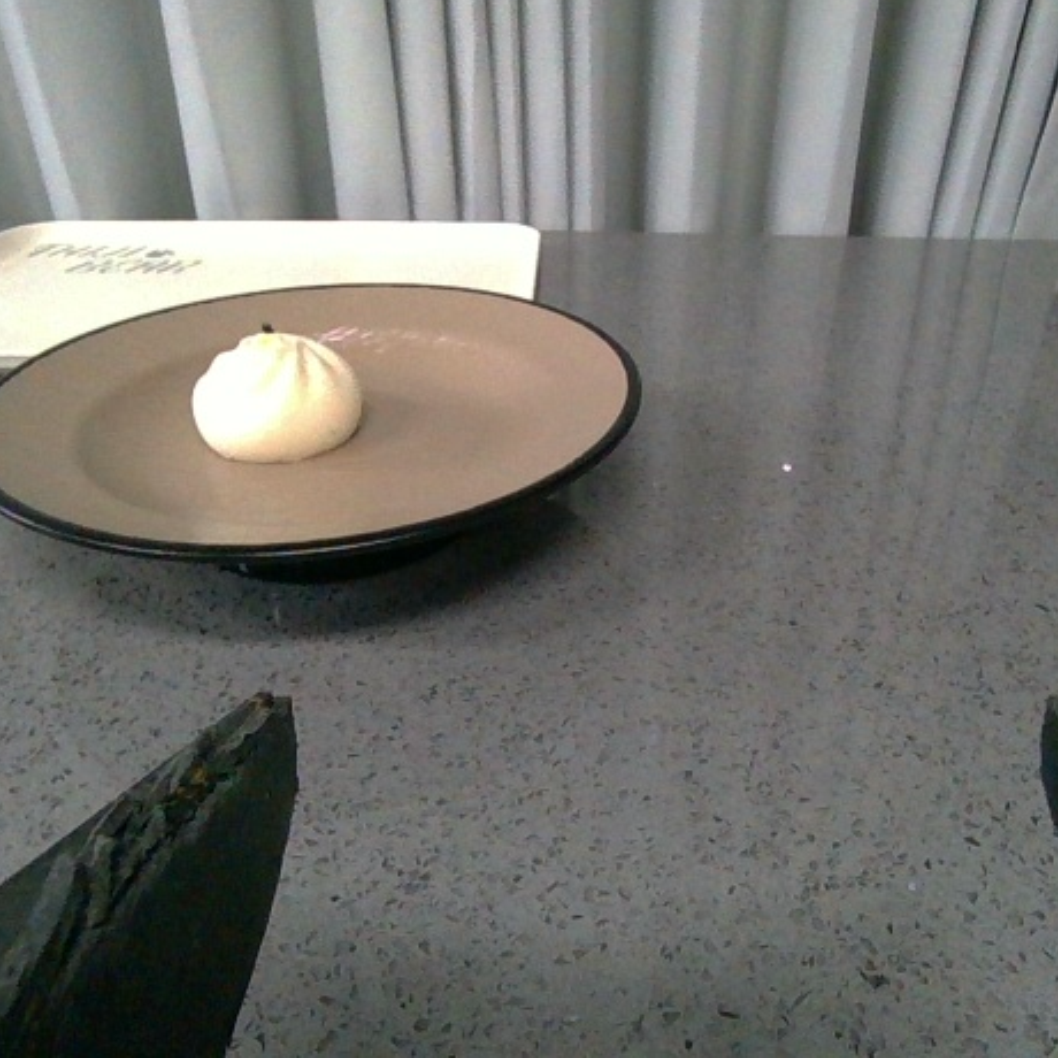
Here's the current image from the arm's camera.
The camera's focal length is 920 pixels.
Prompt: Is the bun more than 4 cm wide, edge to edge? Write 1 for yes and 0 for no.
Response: 1

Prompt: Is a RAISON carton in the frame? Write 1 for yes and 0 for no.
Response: 0

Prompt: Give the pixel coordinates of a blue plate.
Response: Not in the image.

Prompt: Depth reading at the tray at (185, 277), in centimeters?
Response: 58.6 cm.

